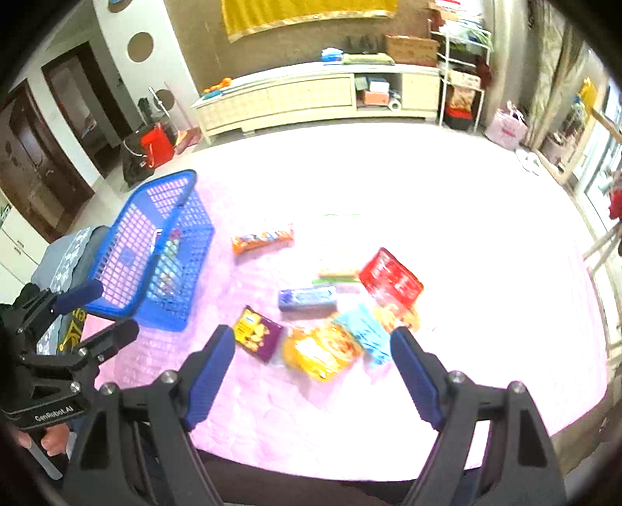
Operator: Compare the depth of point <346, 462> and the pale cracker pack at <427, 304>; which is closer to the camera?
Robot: point <346, 462>
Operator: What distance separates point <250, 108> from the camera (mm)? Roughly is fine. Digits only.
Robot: 1336
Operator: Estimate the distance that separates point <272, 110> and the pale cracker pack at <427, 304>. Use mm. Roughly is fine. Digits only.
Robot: 1588
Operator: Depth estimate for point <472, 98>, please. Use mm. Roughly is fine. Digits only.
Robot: 1026
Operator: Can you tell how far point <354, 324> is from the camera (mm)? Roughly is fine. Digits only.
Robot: 259
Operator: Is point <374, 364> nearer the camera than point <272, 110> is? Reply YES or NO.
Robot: YES
